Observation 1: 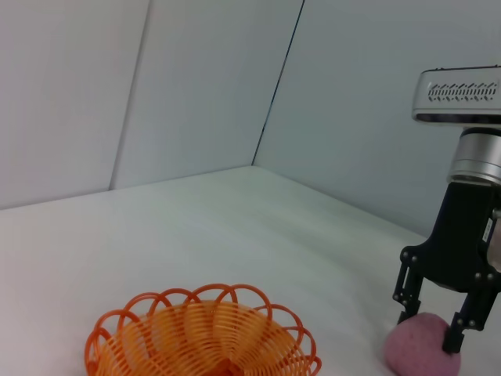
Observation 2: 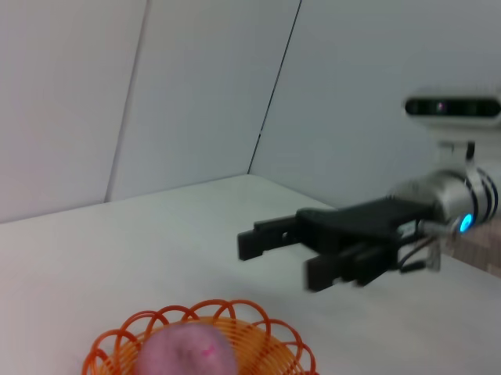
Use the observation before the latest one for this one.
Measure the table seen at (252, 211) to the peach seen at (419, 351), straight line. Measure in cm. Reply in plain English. Roughly 32.2 cm in a straight line.
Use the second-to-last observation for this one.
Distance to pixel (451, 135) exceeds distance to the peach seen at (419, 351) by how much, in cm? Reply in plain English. Around 34.5 cm deeper.
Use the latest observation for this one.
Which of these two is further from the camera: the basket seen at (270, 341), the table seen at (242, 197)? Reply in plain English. The table.
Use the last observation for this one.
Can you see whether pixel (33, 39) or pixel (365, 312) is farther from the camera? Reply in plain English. It's pixel (365, 312).
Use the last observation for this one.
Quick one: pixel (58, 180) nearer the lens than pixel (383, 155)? Yes
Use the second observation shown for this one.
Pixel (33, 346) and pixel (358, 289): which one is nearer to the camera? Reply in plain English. Pixel (33, 346) is closer to the camera.
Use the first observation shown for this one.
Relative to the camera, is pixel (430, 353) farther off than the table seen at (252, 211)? No
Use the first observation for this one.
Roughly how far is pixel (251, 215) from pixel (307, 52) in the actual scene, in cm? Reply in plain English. Straight line: 33.8 cm.
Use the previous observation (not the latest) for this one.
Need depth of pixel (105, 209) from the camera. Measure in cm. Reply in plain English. Somewhere near 54.2 cm.
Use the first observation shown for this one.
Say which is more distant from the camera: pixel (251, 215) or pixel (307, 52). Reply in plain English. My answer is pixel (307, 52).
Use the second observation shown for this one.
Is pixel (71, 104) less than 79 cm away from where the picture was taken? Yes
